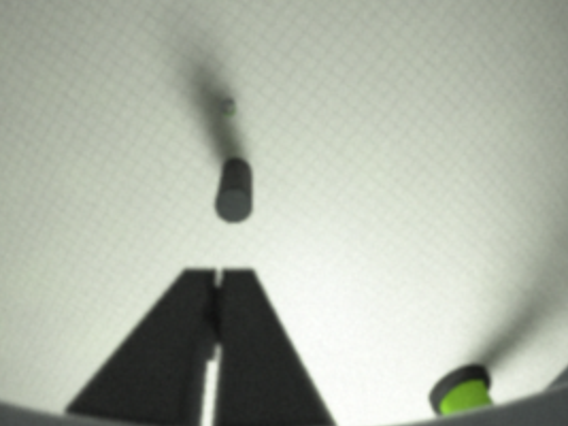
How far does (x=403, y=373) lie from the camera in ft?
1.491

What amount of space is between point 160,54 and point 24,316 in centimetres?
32.9

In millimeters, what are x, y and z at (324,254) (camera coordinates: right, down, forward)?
(37, 39, 373)

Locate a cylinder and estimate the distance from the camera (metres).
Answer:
[235,192], 0.264 metres

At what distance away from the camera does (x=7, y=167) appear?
312 mm

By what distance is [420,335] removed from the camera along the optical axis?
16.92 inches

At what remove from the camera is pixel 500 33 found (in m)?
0.300

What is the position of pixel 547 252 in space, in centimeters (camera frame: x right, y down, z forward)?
(30.8, 5.3, 40.4)

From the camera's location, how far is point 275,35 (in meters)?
0.290

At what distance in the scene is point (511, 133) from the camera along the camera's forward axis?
0.340 m

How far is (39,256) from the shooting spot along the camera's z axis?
35.3 cm

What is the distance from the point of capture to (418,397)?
18.85 inches
